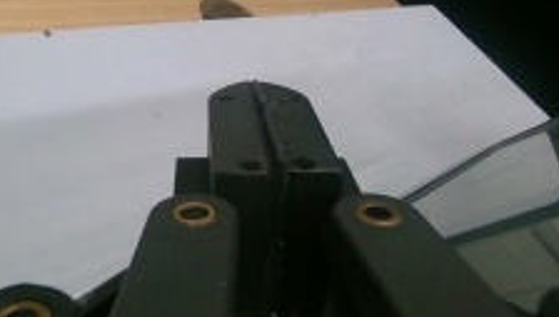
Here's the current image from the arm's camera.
What is the depth value of the spot at x=482, y=81? Use a full sentence. In camera coordinates, the spot at x=482, y=81 has a depth of 17.8 inches.
Could you estimate how far the spot at x=220, y=86 is from the camera? Use a full sentence. The distance between the camera and the spot at x=220, y=86 comes out to 10.2 inches.
is the camera less than 7 inches away from the spot at x=340, y=96 no
Taking depth into account, what's the distance between the spot at x=482, y=81 and the spot at x=126, y=160? Use a full sentence. As the crow flies, the spot at x=482, y=81 to the spot at x=126, y=160 is 13.5 inches.
